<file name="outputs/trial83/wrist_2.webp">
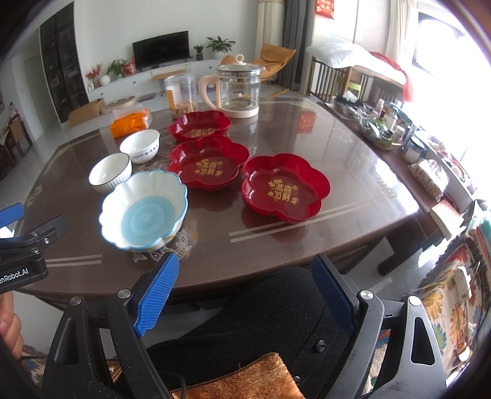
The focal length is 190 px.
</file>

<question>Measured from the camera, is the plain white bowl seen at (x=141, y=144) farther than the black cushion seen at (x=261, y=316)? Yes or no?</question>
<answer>Yes.</answer>
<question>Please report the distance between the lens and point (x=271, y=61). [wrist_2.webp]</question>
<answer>182.9 cm.</answer>
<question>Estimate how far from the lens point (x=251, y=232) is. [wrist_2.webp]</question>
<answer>32.5 cm.</answer>
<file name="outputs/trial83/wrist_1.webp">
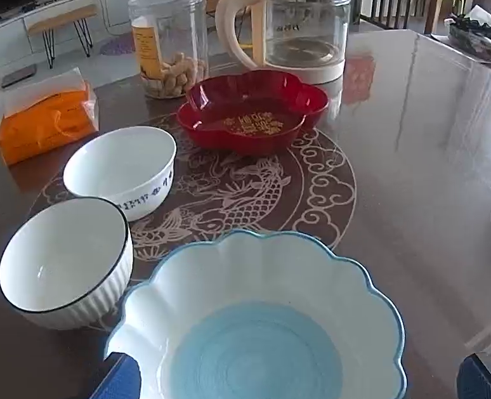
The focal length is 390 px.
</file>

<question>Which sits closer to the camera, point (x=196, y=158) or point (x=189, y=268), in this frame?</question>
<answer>Point (x=189, y=268).</answer>
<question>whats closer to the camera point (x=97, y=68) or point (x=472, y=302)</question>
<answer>Point (x=472, y=302).</answer>
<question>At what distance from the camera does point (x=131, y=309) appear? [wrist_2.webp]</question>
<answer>6.2 cm.</answer>
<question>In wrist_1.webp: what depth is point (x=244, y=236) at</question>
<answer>27.1 cm.</answer>
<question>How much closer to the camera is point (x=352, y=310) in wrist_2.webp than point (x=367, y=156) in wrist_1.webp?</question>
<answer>36.4 cm.</answer>
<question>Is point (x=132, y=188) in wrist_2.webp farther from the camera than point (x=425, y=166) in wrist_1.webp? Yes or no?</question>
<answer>No.</answer>
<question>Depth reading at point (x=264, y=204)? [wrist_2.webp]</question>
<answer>35.7 cm.</answer>
